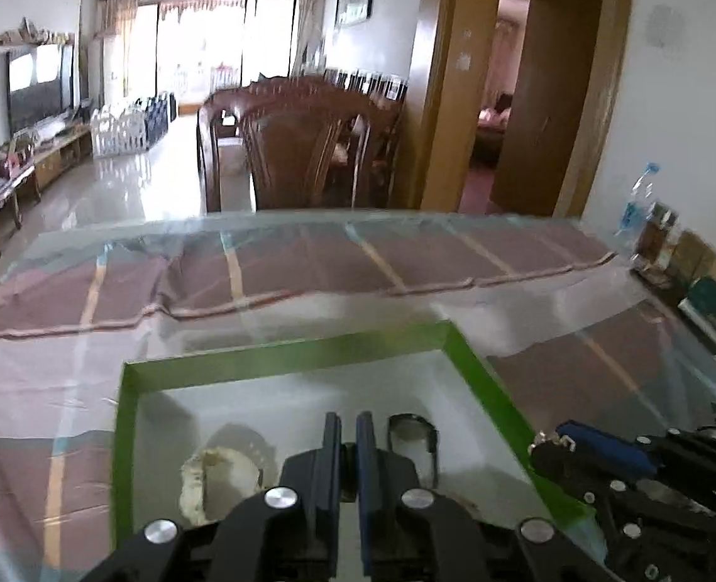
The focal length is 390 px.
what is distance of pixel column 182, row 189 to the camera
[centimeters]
I'd say 293.3 cm.
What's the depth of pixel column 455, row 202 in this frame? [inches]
Somewhere near 93.3 in.
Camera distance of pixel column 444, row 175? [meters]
2.250 m, roughly.
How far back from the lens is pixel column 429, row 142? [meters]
Looks like 2.136 m.
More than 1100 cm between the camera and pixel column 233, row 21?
No
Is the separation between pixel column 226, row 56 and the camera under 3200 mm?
No
